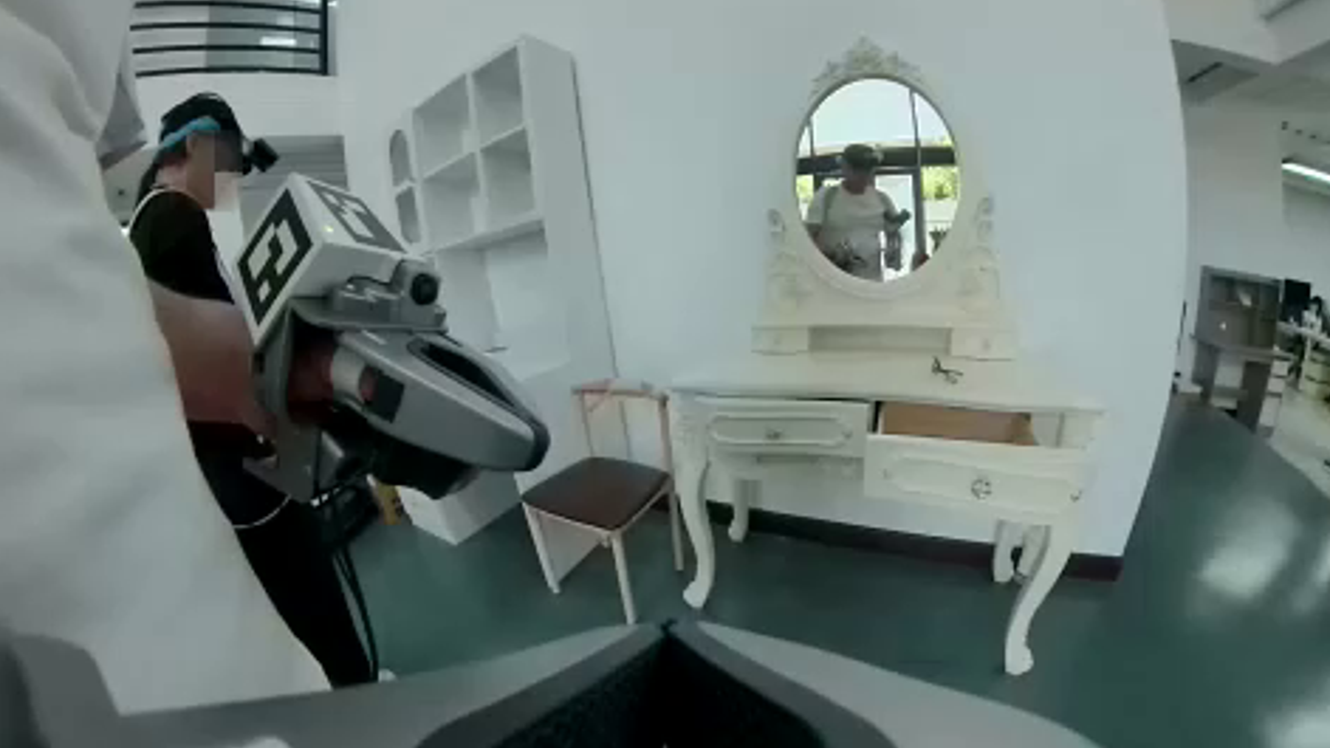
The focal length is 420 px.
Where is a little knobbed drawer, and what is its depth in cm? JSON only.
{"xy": [744, 427], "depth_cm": 97.2}
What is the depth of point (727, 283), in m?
1.35
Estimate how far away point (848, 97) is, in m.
0.96
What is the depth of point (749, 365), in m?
1.13
